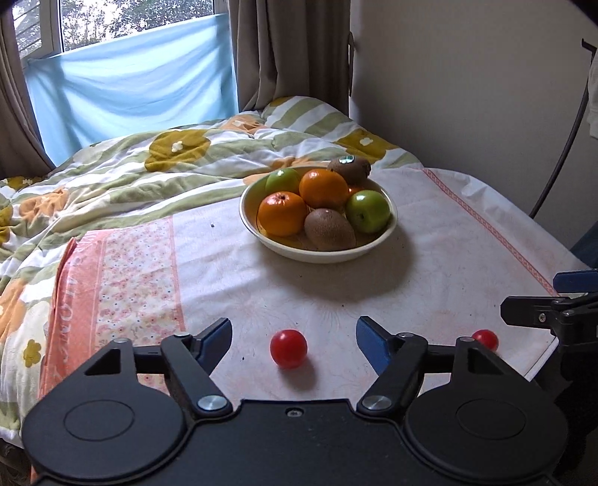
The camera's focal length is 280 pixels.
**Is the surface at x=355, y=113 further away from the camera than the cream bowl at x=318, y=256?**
yes

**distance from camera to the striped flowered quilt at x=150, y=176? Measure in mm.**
825 millimetres

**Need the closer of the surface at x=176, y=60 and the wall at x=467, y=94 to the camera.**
the wall at x=467, y=94

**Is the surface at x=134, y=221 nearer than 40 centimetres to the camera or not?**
no

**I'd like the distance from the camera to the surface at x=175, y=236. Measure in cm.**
35.6 centimetres

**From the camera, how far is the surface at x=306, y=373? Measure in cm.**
22.8 centimetres

